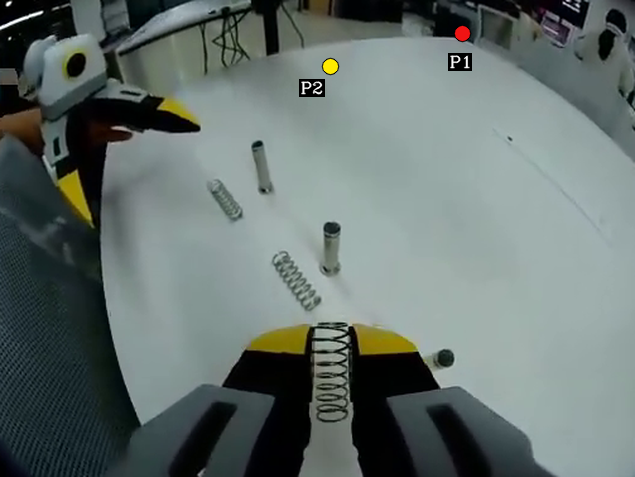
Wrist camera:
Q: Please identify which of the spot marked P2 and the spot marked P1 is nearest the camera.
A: The spot marked P2.
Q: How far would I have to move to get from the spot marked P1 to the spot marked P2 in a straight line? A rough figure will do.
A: About 166 inches.
